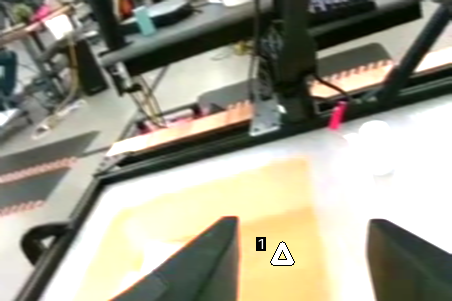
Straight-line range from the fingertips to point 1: 14.8 inches.
